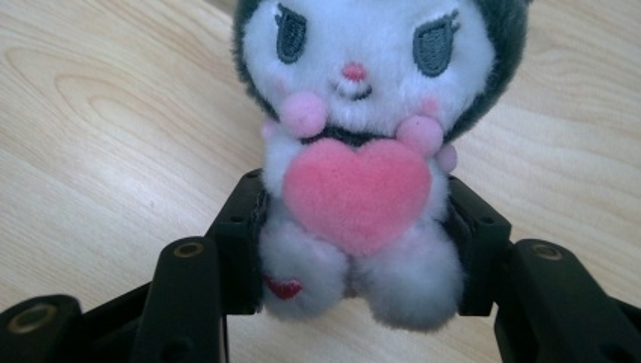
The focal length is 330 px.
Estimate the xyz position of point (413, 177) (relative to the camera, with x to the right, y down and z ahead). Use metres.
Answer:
(0.018, -0.001, 0.062)

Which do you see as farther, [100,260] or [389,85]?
[100,260]

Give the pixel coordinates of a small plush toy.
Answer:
(356, 152)

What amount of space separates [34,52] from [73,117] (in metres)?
0.041

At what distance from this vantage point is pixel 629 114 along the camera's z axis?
183 millimetres

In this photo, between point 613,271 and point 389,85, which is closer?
point 389,85

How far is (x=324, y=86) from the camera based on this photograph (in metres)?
0.063

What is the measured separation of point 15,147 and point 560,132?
0.298 m

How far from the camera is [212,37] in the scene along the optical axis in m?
0.179

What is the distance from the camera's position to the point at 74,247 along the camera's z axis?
0.575 ft

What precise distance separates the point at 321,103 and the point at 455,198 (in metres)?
0.044

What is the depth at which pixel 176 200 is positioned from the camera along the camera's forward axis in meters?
0.177

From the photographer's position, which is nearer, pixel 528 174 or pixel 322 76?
pixel 322 76

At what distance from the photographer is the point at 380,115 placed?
6.3 cm

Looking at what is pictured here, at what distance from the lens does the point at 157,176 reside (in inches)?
6.98

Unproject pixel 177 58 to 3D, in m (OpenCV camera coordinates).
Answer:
(-0.077, -0.067, 0.178)

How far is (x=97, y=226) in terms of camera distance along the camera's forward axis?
17.6 cm
